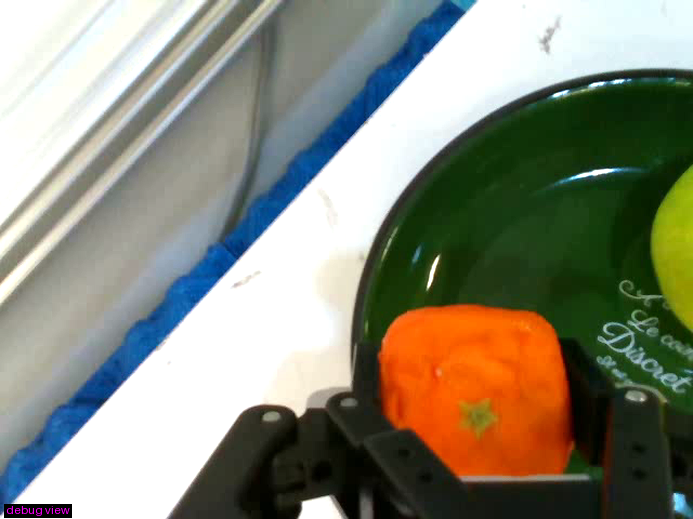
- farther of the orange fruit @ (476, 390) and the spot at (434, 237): The spot at (434, 237).
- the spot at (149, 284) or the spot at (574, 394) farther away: The spot at (149, 284).
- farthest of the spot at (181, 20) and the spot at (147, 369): The spot at (181, 20).
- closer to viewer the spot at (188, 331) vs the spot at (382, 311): The spot at (382, 311).
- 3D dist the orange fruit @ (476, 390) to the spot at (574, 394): 0.025 metres.
